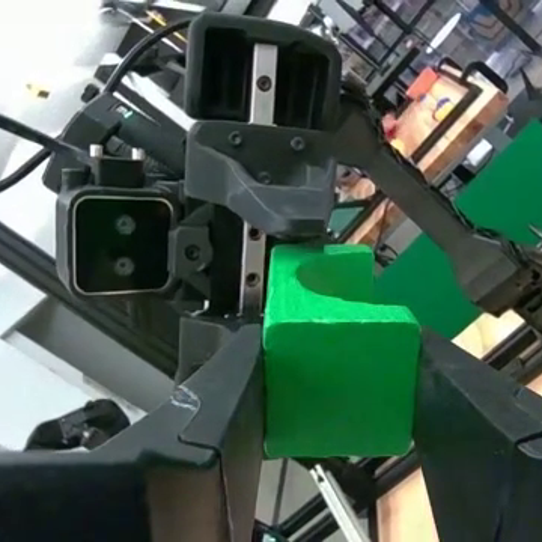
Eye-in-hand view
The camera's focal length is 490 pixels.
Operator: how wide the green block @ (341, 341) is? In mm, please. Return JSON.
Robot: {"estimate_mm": 29}
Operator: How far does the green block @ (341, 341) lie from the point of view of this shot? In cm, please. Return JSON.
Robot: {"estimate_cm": 9.2}
